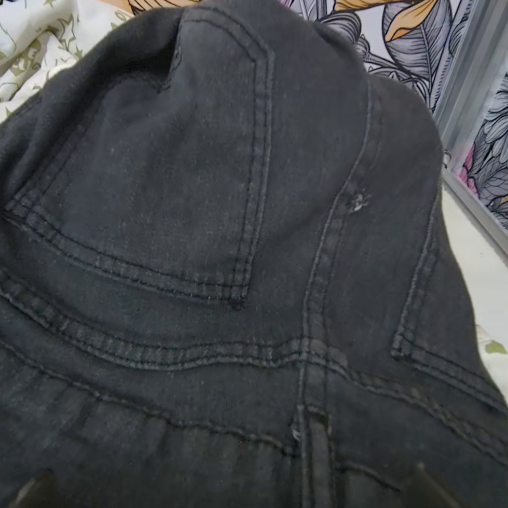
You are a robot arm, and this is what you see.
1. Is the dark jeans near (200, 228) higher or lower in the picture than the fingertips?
higher
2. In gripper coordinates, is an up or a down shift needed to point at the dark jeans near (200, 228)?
up
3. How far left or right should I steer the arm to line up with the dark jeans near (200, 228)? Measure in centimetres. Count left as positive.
1.1
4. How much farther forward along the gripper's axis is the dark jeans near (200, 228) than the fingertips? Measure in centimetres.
8.4
